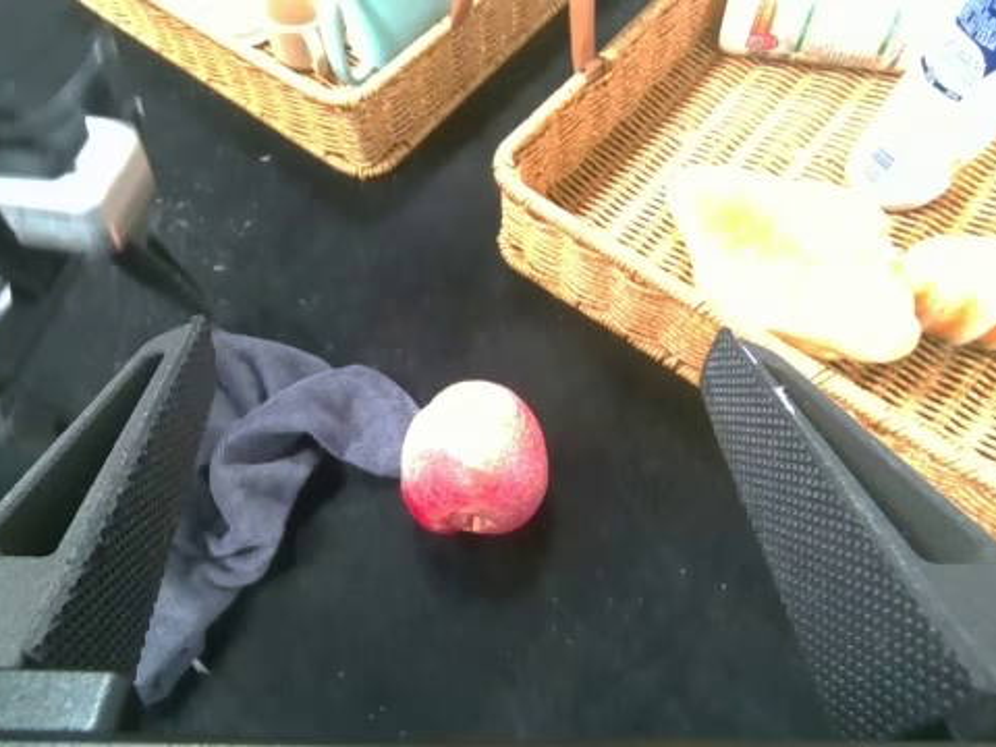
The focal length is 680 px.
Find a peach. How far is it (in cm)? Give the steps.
Location: (476, 447)
Edge pixels: (474, 382), (474, 532)
Span in pixels = 532 − 382 = 150 px
Physical span ≈ 6.7 cm
Depth = focal length × physical span / span in pixels = 680 × 6.7 / 150 = 30.4 cm
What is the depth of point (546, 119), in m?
0.359
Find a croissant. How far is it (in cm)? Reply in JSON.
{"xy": [990, 283], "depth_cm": 29.3}
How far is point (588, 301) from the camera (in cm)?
36.8
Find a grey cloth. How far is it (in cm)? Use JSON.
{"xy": [299, 407], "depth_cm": 34.3}
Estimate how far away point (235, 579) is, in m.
0.335
